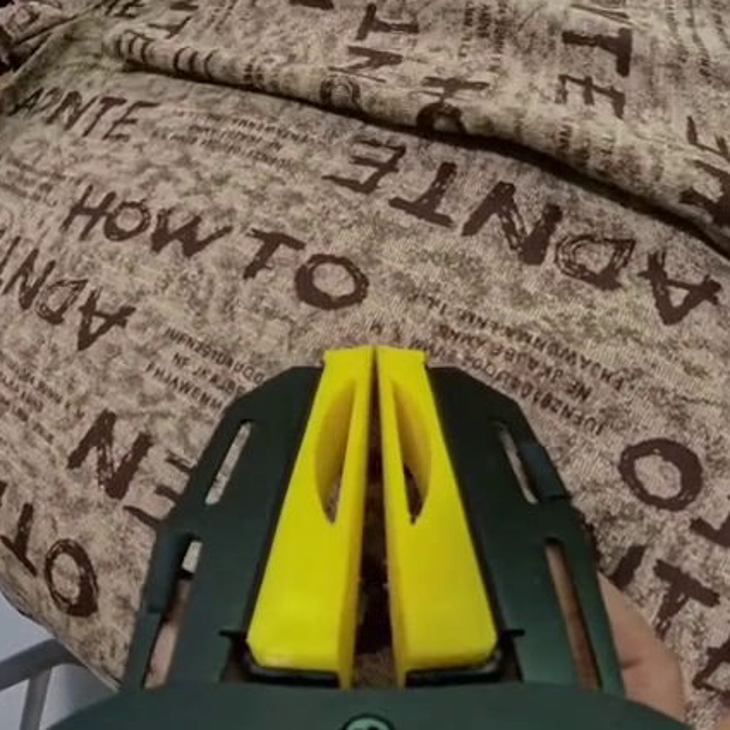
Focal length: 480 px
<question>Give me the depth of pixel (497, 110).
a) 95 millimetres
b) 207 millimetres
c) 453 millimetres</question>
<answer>b</answer>
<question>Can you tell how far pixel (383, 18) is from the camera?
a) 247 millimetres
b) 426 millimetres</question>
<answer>a</answer>
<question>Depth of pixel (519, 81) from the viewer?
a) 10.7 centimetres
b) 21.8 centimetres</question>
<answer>b</answer>
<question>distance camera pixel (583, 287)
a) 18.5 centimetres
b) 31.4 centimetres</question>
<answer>a</answer>
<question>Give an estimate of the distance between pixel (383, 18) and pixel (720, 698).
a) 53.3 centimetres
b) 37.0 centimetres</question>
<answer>b</answer>
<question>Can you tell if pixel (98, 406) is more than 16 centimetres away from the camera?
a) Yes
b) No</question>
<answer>a</answer>
